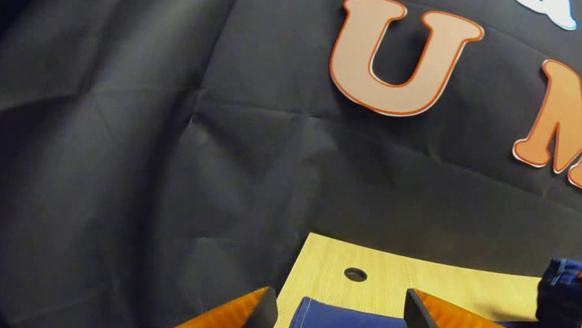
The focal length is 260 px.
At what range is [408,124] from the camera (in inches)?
20.45

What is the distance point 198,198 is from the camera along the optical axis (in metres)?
0.609

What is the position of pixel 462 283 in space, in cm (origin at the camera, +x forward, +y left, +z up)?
(50.7, -44.4, -36.1)

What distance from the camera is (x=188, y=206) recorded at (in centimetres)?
60.0

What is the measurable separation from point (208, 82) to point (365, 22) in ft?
1.258

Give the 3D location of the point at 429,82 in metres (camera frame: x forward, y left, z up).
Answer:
(0.460, -0.279, 0.204)

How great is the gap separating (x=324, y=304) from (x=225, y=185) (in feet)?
1.267

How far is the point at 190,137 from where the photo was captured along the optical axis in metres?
0.587

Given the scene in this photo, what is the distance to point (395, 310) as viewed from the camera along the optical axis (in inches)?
16.48

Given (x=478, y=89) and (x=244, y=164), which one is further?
(x=244, y=164)

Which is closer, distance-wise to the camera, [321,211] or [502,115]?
[502,115]

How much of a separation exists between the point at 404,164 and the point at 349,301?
368mm

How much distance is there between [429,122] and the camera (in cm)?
50.0

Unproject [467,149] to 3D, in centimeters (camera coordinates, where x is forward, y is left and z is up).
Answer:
(48.3, -39.4, 4.7)

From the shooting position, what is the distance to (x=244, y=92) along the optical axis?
1.883ft

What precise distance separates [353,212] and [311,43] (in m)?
0.484

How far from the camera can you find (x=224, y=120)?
59.5 centimetres

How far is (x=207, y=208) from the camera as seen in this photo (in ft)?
2.027

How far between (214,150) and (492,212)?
0.729m

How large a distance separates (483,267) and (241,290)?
2.396 feet
